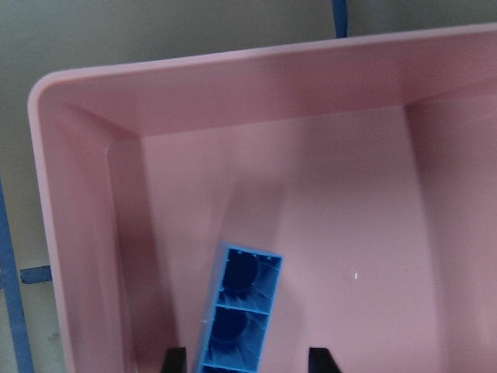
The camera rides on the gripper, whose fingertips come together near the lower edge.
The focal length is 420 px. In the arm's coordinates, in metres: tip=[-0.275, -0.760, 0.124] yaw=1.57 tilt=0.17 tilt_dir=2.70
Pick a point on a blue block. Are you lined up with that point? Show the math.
Blue block: pixel (245, 273)
Spot straight below the gripper: (227, 313)
Error right in the picture ~ 0.013 m
Error up in the picture ~ 0.024 m
Picture right, in the arm's axes = (cos(yaw), sin(yaw)) = (cos(1.57), sin(1.57)) = (0.001, 1.000)
Picture up, in the arm's axes = (-sin(yaw), cos(yaw)) = (-1.000, 0.001)
Move = error right * picture right + error up * picture up = 0.013 * (0.001, 1.000) + 0.024 * (-1.000, 0.001) = (-0.024, 0.013) m
Target = tip + move = (-0.275, -0.760) + (-0.024, 0.013) = (-0.299, -0.747) m
Length of the move = sqrt((-0.024)**2 + 0.013**2) = 0.027 m
Lined up (within 0.02 m)? 0.027 >= 0.02, so no
